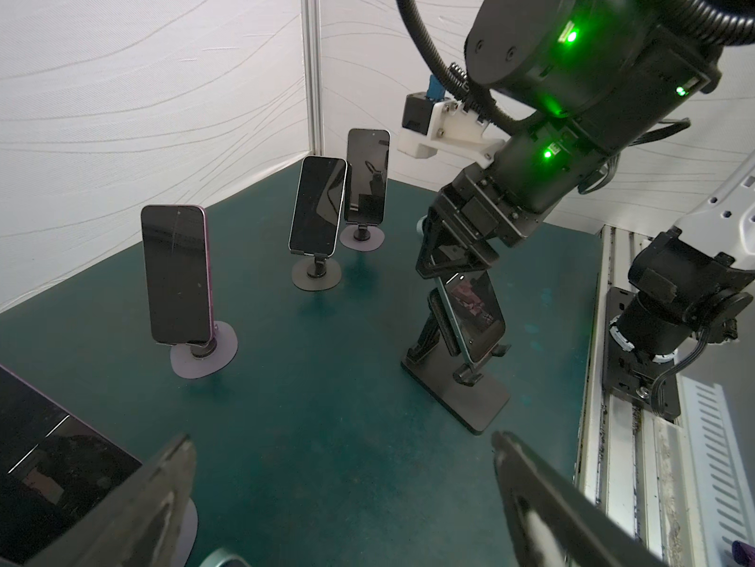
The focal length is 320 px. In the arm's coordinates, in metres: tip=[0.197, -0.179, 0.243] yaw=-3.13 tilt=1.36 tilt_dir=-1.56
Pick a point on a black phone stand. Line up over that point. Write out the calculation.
Black phone stand: pixel (479, 410)
Where the gripper would land: below the picture
Gap right in the picture ≈ 0.148 m
Gap up in the picture ≈ 0.140 m
Picture right, in the arm's axes = (cos(yaw), sin(yaw)) = (cos(-3.13), sin(-3.13)) = (-1.000, -0.012)
Picture up, in the arm's axes = (-sin(yaw), cos(yaw)) = (0.012, -1.000)
Move = gap right × picture right + gap up × picture up = 0.148 × (-1.000, -0.012) + 0.140 × (0.012, -1.000) = (-0.146, -0.142) m
Goal = tip + move = (0.197, -0.179) + (-0.146, -0.142) = (0.051, -0.321) m
Distance to move = √((-0.146)² + (-0.142)²) = 0.204 m
Lined up already (within 0.02 m)? 0.204 ≥ 0.02, so no
